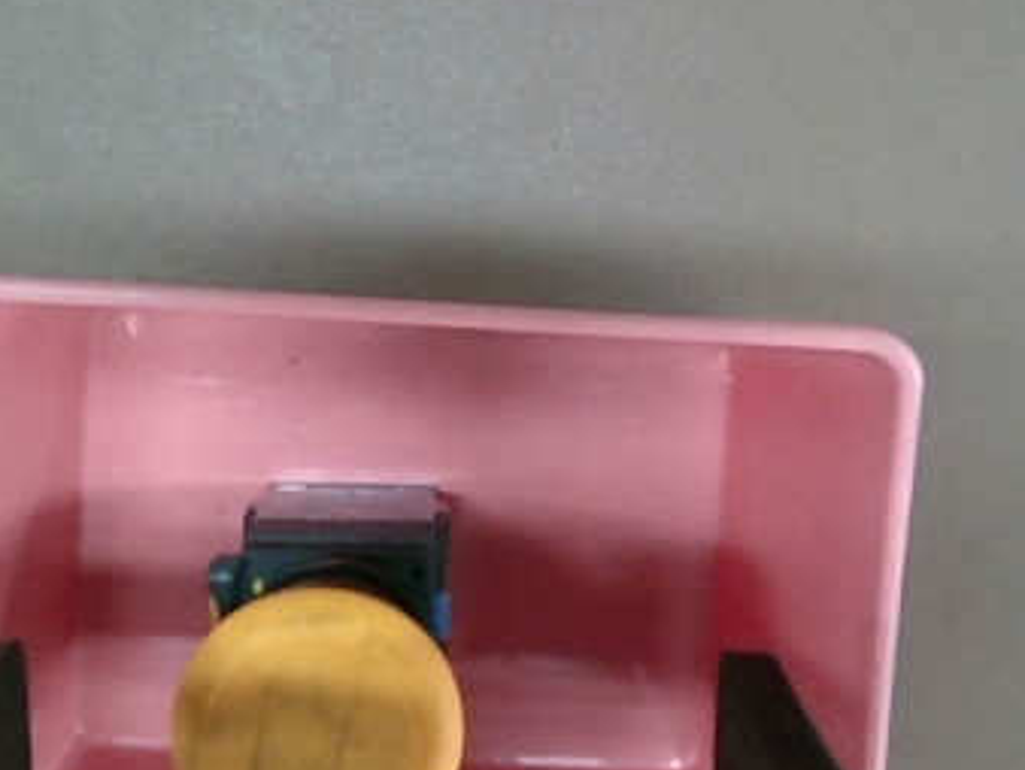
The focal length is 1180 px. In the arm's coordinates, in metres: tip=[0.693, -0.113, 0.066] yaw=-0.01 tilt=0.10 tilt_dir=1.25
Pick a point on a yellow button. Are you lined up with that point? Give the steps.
Yellow button: at (319, 719)
Where the gripper would land: (382, 680)
Gap right in the image ≈ -0.008 m
Gap up in the image ≈ -0.001 m
Image right, in the arm's axes = (cos(yaw), sin(yaw)) = (cos(-0.01), sin(-0.01)) = (1.000, -0.010)
Image up, in the arm's axes = (-sin(yaw), cos(yaw)) = (0.010, 1.000)
Move = gap right · image right + gap up · image up = -0.008 · (1.000, -0.010) + (-0.001) · (0.010, 1.000) = (-0.008, -0.001) m
New position = tip + move = (0.693, -0.113) + (-0.008, -0.001) = (0.685, -0.114) m
Distance to move = √((-0.008)² + (-0.001)²) = 0.008 m
Lined up (within 0.02 m)? 0.008 < 0.02, so yes
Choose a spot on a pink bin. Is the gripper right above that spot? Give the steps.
Pink bin: at (677, 492)
Where the gripper would land: (382, 680)
Gap right in the image ≈ 0.057 m
Gap up in the image ≈ 0.010 m
Image right, in the arm's axes = (cos(yaw), sin(yaw)) = (cos(-0.01), sin(-0.01)) = (1.000, -0.010)
Image up, in the arm's axes = (-sin(yaw), cos(yaw)) = (0.010, 1.000)
Move = gap right · image right + gap up · image up = 0.057 · (1.000, -0.010) + 0.010 · (0.010, 1.000) = (0.057, 0.009) m
New position = tip + move = (0.693, -0.113) + (0.057, 0.009) = (0.750, -0.104) m
Distance to move = √(0.057² + 0.009²) = 0.058 m
Lined up (within 0.02 m)? 0.058 ≥ 0.02, so no
